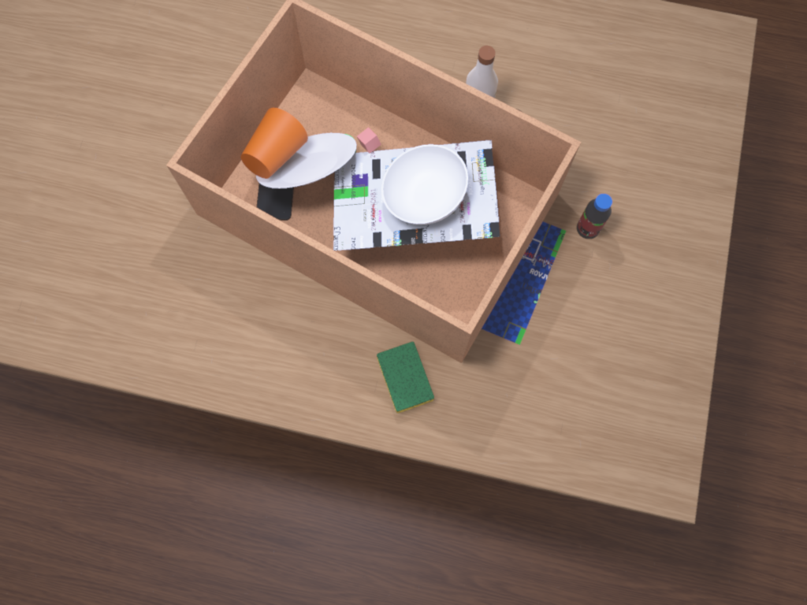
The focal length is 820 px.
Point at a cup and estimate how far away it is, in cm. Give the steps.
Position in the image: (273, 142)
Edges: (246, 166), (294, 118)
Apparent size = sqrt((294 - 246)**2 + (166 - 118)**2) = 68 px
Physical size ~ 12.5 cm
Distance = focal length * physical size / apparent size = 820 * 12.5 / 68 = 150.7 cm
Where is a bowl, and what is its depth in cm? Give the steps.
Position in the image: (425, 184)
Edges: (382, 184), (466, 184)
Apparent size = 466 - 382 = 84 px
Physical size ~ 15.2 cm
Distance = focal length * physical size / apparent size = 820 * 15.2 / 84 = 148.4 cm
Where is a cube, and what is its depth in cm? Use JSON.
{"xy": [369, 140], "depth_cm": 153.1}
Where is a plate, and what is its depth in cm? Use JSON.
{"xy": [313, 161], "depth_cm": 155.8}
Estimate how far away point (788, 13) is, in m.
2.623
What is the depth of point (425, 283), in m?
1.586
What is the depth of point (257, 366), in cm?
154.2
